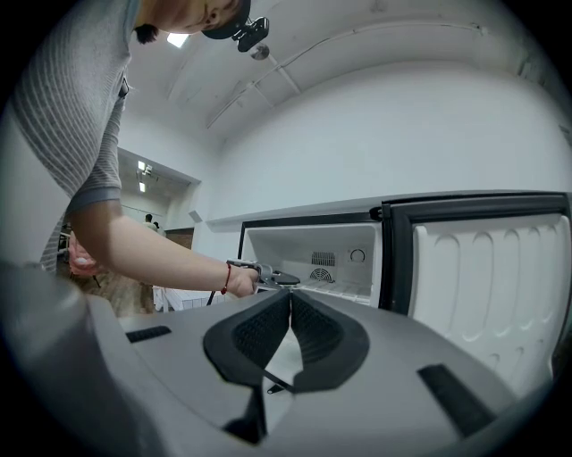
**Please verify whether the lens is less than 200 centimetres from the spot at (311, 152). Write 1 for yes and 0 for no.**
1

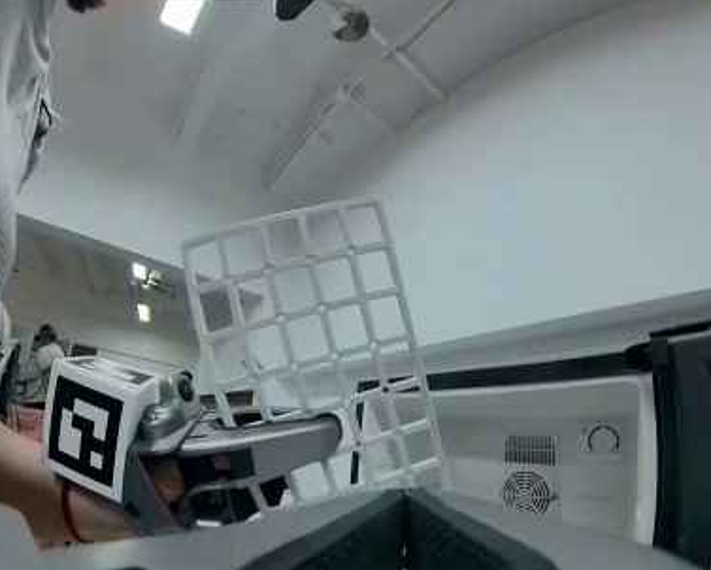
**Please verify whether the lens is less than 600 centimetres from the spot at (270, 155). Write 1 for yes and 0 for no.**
1

